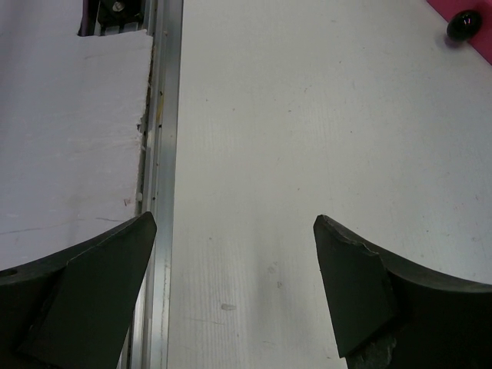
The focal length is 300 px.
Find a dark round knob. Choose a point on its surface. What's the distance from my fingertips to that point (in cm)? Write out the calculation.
Where the fingertips would meet: pixel (233, 222), depth ≈ 14.9 cm
Dark round knob: pixel (465, 23), depth ≈ 31.3 cm
Forward = object depth - fingertip depth = 31.3 - 14.9 = 16.4 cm
Right of the fingertips ≈ 23.6 cm
Down from the fingertips ≈ -19.0 cm
Straight-line distance = √(forward² + right² + down²) = √(16.4² + 23.6² + (-19.0)²) = 34.5 cm
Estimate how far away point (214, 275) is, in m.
0.29
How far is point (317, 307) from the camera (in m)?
0.27
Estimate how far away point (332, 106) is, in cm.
33.7
